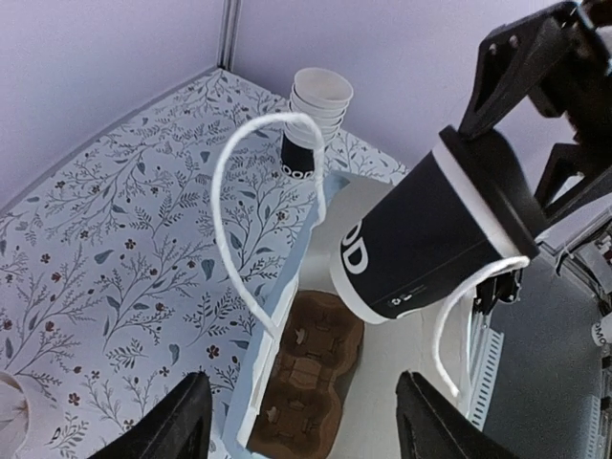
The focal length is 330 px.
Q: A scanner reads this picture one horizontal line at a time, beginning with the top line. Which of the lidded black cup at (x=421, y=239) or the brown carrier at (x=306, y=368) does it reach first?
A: the lidded black cup
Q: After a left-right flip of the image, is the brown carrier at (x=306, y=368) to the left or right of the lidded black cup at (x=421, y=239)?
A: right
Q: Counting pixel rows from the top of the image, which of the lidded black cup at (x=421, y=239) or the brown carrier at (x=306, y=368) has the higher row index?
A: the brown carrier
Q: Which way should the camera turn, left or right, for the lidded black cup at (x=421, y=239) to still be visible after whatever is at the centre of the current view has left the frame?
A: right
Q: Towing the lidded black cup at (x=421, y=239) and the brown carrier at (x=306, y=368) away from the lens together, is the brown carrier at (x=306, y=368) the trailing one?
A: no
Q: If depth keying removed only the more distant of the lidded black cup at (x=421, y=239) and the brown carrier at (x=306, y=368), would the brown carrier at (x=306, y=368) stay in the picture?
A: no
